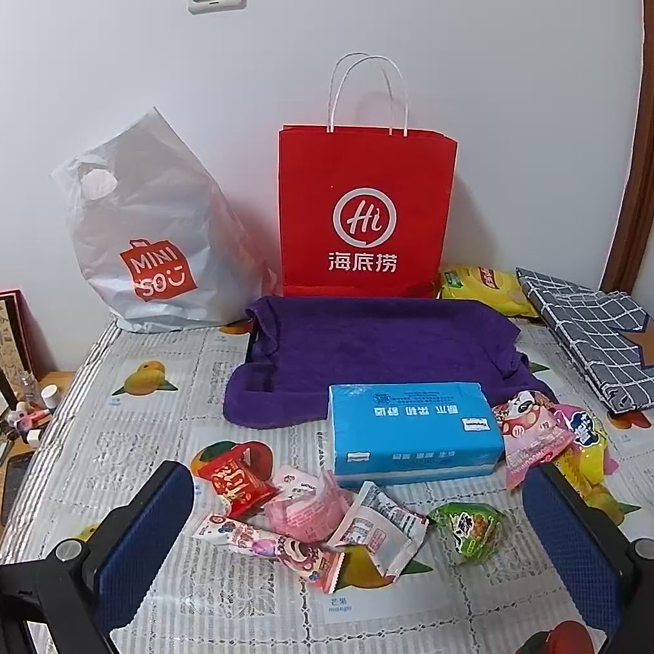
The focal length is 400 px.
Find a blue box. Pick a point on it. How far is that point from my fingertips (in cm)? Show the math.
Where the fingertips would meet: at (358, 455), depth ~ 13.1 cm
Blue box: at (389, 432), depth ~ 33.7 cm
Ahead = object depth - fingertip depth = 33.7 - 13.1 = 20.6 cm
Right of the fingertips ~ 2.6 cm
Down from the fingertips ~ 3.4 cm
Straight-line distance = sqrt(ahead**2 + right**2 + down**2) = sqrt(20.6**2 + 2.6**2 + 3.4**2) = 21.0 cm
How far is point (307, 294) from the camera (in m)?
0.572
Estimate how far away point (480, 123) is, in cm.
56.0
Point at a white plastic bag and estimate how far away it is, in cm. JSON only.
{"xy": [160, 243], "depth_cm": 43.9}
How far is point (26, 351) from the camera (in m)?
0.631
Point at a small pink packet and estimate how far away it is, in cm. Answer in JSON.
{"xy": [307, 516], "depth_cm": 28.5}
